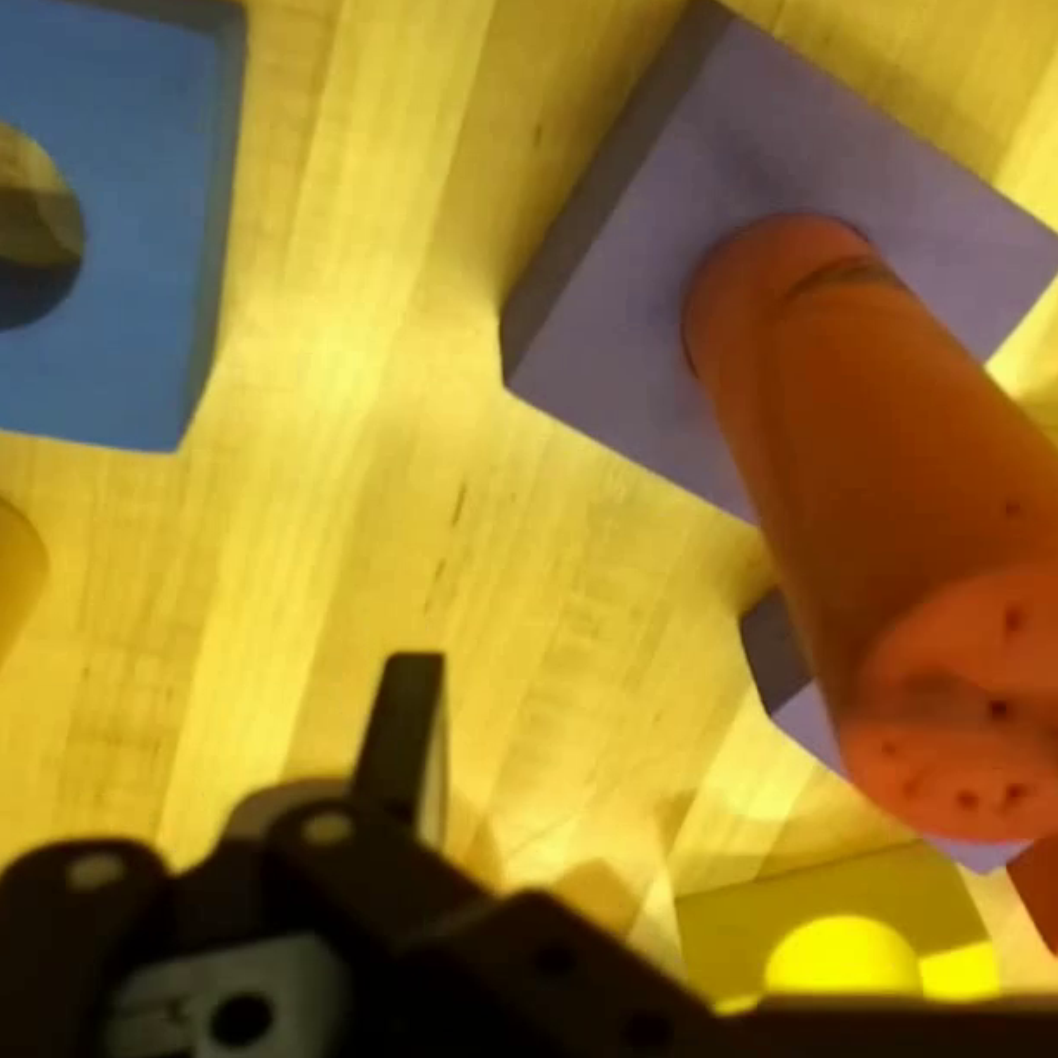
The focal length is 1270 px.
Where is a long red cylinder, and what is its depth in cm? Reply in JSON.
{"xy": [989, 619], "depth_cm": 12.0}
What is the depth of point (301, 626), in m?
0.297
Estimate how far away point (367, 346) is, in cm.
26.3
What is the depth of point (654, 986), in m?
0.087
